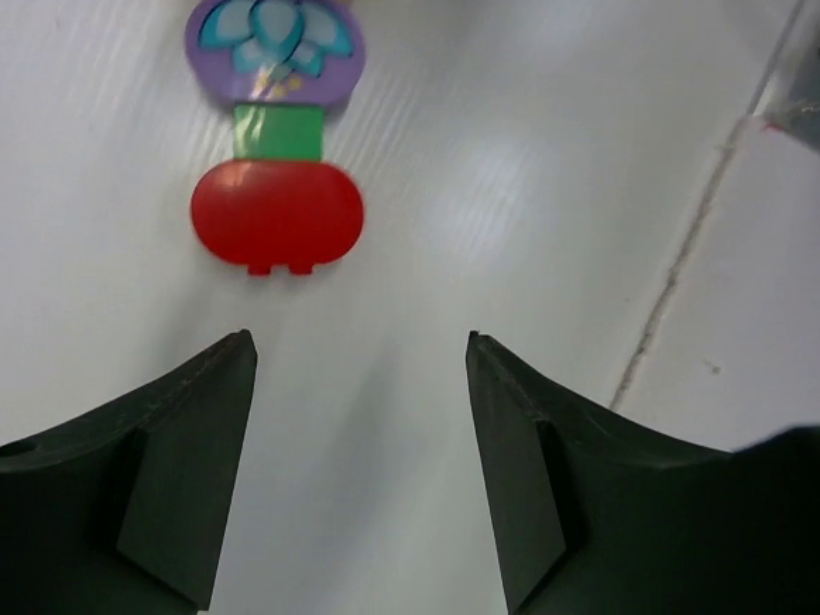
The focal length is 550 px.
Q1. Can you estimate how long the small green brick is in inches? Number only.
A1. 1.3

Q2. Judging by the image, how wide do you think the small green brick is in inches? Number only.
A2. 0.8

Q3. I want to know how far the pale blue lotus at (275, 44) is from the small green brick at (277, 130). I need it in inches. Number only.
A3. 1.2

